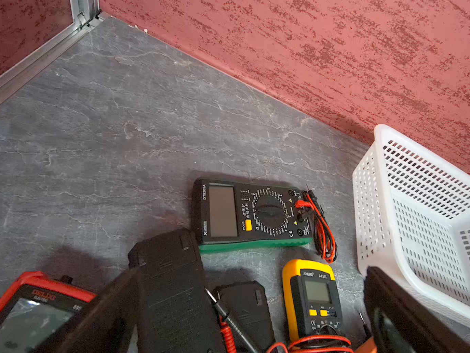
Prompt: Which way, right or left, would the yellow multimeter near [312, 293] travel in the picture if someone kicked it straight at the black face-down multimeter near [170, 283]?
A. left
B. right
Response: A

Prompt: Which should a helper touch first if told to work through the objects from left to right in this photo, the black face-down multimeter near [170, 283] or the yellow multimeter near [312, 293]?
A. the black face-down multimeter
B. the yellow multimeter
Response: A

